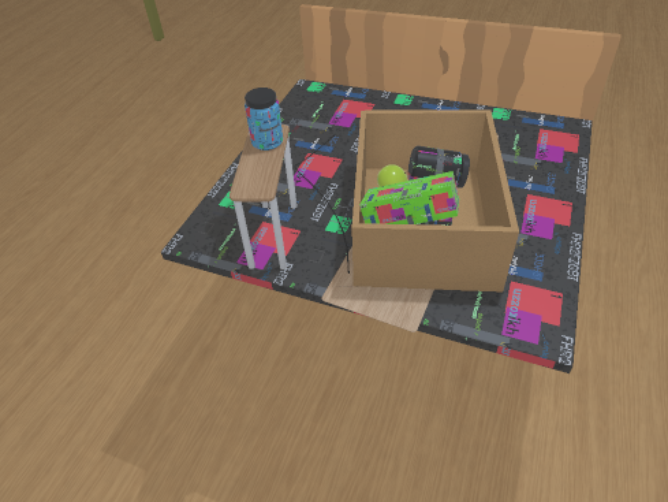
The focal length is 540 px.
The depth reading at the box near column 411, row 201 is 1.023 meters.
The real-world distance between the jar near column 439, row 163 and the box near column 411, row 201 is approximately 0.216 meters.
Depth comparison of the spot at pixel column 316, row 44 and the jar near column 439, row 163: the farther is the spot at pixel column 316, row 44.
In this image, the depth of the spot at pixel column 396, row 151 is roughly 1.346 meters.
